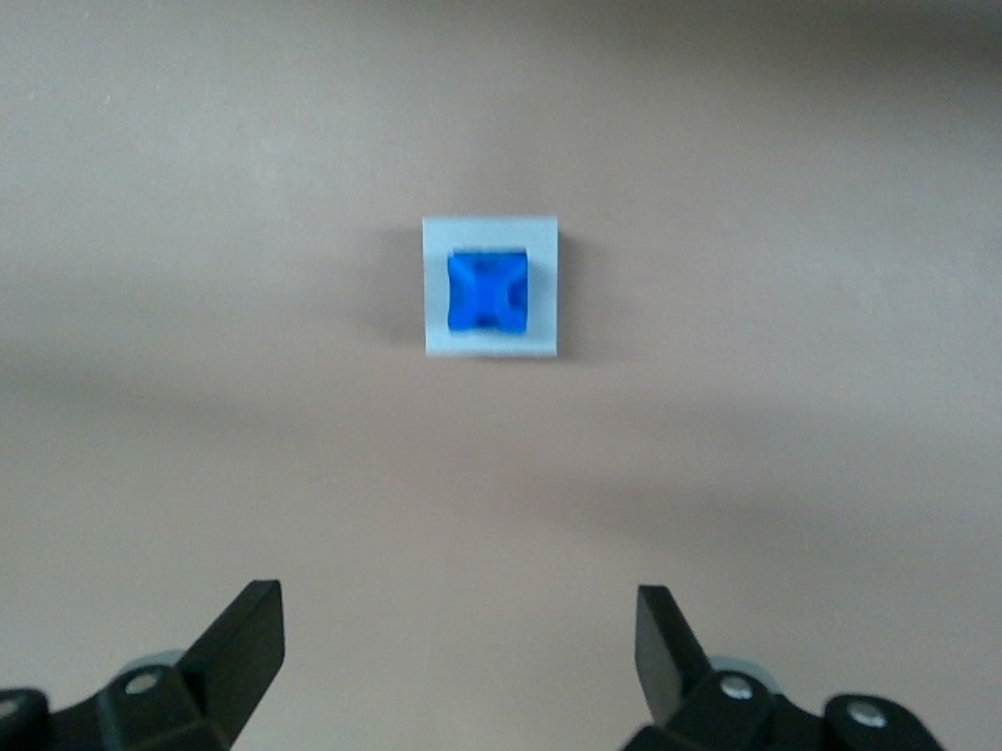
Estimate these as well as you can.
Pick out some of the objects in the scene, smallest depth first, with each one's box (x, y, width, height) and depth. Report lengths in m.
1. blue block: [448, 250, 80, 85], 0.403 m
2. light blue square block: [423, 216, 136, 141], 0.411 m

